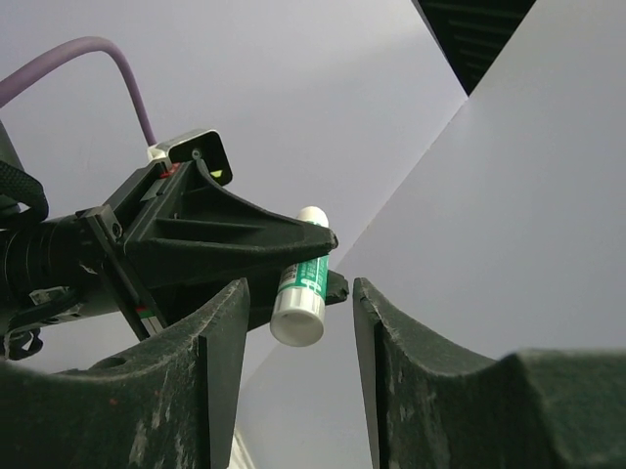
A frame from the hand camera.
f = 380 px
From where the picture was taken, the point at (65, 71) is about 0.46m away.
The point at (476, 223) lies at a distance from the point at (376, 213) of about 0.24m.
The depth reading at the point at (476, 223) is 0.73m.
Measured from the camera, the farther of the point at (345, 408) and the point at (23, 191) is the point at (345, 408).
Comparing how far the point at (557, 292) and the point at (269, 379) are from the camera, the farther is the point at (269, 379).
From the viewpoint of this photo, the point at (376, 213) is 0.89m away.
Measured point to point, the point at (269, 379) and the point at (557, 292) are 0.64m apart.
